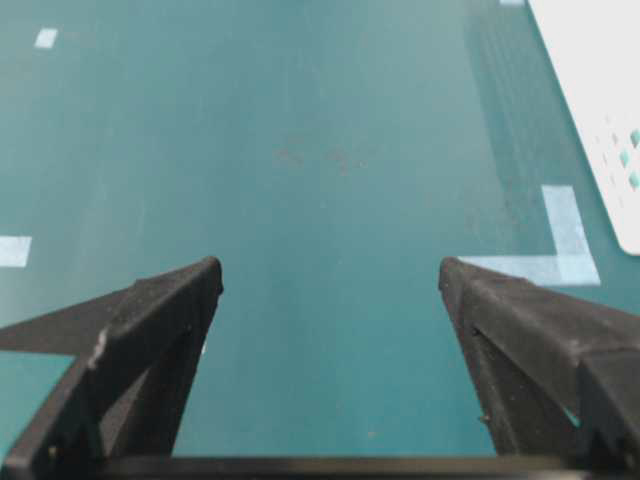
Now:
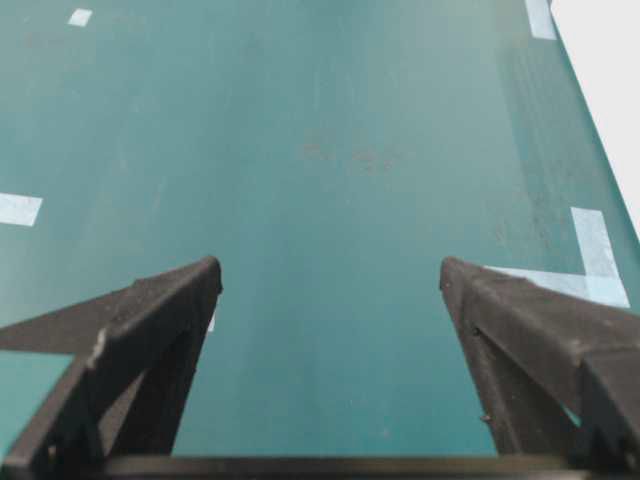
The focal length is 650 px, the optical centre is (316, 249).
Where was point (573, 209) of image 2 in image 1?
[544, 188]
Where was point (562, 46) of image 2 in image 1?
[530, 12]
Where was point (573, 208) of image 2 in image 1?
[544, 187]
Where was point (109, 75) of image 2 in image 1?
[81, 98]
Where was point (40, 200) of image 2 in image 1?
[29, 239]
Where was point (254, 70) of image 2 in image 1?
[223, 75]
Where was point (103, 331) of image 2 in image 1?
on the gripper
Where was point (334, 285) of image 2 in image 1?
[316, 293]
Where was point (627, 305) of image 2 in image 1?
[598, 282]
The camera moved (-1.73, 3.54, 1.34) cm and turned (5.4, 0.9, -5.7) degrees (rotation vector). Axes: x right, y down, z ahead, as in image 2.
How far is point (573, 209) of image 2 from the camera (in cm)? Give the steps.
Same point in image 1: (544, 188)
Lens distortion: small
Without the rotation = (544, 188) rotated by (-5.4, -0.9, 5.7) degrees = (534, 272)
Shift in y = 272 - 209 = 63 px
Pixels from centre = 272 - 249 = 23 px
Depth = (focal length × move down - pixels from centre × move ahead) / shift = (650 × 3.54 - 23 × 1.34) / 63 = (2301 - 30.82) / 63 = 2270.18 / 63 = 36.0 cm
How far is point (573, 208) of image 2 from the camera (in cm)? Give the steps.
Same point in image 1: (544, 187)
Lens distortion: small
Without the rotation = (544, 187) rotated by (-5.4, -0.9, 5.7) degrees = (534, 271)
Shift in y = 271 - 208 = 63 px
Pixels from centre = 271 - 249 = 22 px
Depth = (focal length × move down - pixels from centre × move ahead) / shift = (650 × 3.54 - 22 × 1.34) / 63 = (2301 - 29.48) / 63 = 2271.52 / 63 = 36.1 cm
